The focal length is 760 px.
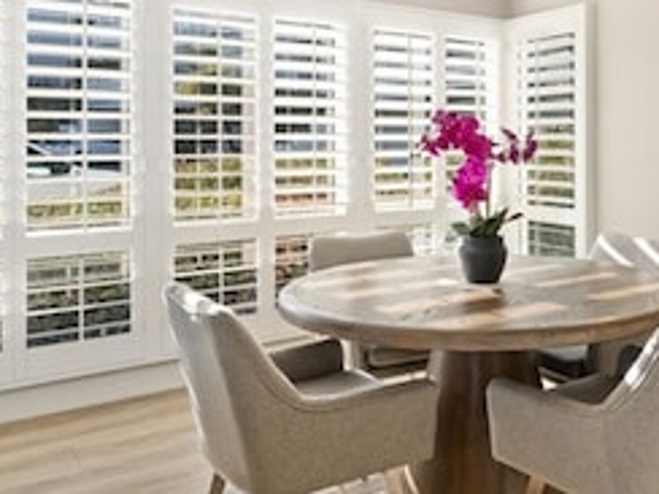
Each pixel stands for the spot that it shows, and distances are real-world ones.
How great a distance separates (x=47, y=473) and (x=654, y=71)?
3.46 metres

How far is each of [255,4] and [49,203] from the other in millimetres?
1440

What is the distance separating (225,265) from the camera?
14.0 ft

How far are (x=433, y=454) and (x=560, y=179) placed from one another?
281cm

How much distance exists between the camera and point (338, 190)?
451 cm

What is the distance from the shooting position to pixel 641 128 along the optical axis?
13.5 feet

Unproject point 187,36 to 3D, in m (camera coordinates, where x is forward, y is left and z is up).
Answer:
(4.01, 0.70, 1.10)

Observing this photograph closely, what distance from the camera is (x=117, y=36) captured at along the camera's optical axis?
12.7ft

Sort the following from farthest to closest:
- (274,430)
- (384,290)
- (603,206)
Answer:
(603,206) > (384,290) > (274,430)

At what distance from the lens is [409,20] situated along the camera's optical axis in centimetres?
460

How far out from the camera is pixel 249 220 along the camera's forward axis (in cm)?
429

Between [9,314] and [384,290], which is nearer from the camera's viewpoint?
[384,290]

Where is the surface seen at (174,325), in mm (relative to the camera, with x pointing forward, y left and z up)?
(2231, 396, -196)

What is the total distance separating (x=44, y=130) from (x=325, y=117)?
4.71 ft

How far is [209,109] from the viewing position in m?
4.10

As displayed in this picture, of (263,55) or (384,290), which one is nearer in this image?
(384,290)

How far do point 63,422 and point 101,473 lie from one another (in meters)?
0.69

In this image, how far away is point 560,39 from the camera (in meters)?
4.56

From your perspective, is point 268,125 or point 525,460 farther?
point 268,125

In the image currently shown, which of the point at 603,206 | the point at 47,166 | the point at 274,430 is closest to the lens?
the point at 274,430

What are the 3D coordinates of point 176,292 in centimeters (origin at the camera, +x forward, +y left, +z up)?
(218, 38, -11)

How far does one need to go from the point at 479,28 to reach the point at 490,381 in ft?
10.5

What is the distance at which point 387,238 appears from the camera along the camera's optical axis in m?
3.58
